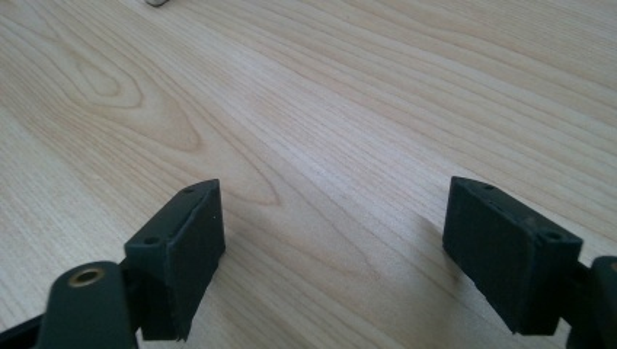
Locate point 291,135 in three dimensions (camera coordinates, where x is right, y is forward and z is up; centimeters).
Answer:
(-0.7, 12.8, 1.6)

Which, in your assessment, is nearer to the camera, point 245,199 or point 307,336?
point 307,336

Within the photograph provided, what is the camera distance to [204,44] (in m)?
0.155

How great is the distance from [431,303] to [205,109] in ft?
0.368

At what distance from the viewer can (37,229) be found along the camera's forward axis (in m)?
0.110

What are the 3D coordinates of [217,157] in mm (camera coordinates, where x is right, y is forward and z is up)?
(-35, 124, 7)

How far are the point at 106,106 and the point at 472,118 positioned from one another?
15.5 cm

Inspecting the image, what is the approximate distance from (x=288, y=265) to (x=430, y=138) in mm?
75

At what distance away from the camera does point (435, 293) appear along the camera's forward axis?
0.101 m

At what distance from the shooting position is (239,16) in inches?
6.52

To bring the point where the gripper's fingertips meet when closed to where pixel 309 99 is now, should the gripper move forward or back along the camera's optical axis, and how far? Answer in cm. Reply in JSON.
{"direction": "forward", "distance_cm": 2.4}

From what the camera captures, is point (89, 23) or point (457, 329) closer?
point (457, 329)

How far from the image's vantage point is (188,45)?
0.505ft

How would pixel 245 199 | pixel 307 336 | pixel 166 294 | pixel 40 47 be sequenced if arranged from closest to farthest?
pixel 166 294 → pixel 307 336 → pixel 245 199 → pixel 40 47

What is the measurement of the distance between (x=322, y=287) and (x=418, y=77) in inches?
3.97

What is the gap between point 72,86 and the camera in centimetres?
14.1

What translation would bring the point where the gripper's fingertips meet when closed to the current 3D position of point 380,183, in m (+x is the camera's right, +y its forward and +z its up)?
(0.018, 0.006, 0.003)

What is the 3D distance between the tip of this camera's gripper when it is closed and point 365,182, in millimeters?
15

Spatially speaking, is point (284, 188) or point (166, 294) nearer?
point (166, 294)

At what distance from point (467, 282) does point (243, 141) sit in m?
0.095

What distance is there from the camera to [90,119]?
131 mm

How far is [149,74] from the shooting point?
5.67 inches

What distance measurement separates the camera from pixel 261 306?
9.9 centimetres

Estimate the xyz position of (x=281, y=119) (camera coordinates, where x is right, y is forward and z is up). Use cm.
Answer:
(-1.1, 13.2, 2.3)

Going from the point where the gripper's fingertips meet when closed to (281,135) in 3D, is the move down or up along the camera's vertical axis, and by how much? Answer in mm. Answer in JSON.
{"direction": "up", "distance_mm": 22}

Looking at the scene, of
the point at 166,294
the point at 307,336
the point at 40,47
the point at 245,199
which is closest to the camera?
the point at 166,294

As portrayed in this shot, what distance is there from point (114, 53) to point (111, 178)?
0.232 feet
